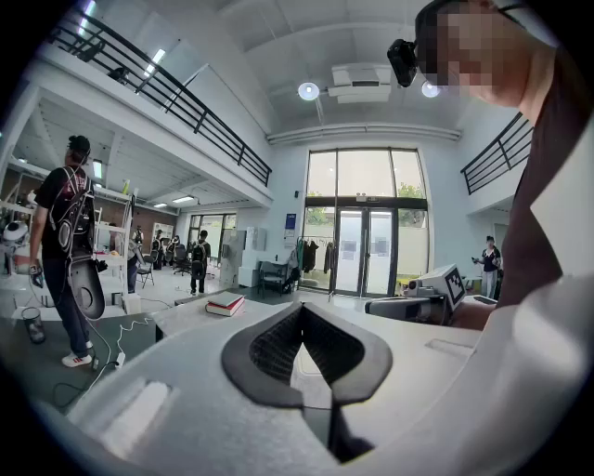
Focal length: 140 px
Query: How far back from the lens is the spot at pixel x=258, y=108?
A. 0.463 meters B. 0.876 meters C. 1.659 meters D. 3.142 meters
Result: D.
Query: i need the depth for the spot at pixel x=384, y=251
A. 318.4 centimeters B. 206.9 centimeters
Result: A.
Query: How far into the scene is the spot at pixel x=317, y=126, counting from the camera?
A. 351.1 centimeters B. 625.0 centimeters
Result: A.
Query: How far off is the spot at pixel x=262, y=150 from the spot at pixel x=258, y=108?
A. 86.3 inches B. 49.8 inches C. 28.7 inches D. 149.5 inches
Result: B.
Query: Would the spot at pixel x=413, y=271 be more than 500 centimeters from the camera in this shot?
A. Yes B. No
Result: B.
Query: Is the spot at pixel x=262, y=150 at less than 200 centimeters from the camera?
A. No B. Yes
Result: A.
